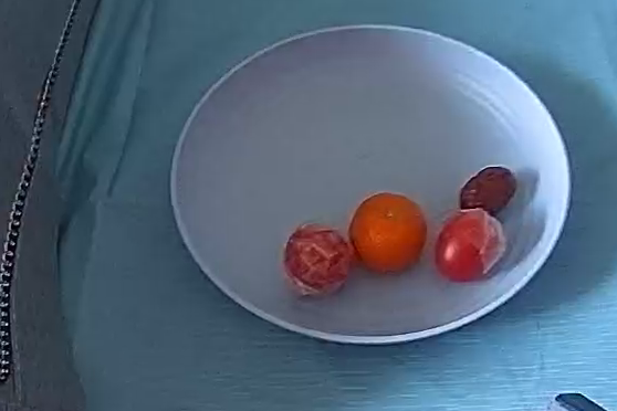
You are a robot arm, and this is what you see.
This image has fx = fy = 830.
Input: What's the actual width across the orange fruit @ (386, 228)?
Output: 3.7 cm
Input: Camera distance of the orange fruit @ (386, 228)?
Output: 37.6 cm
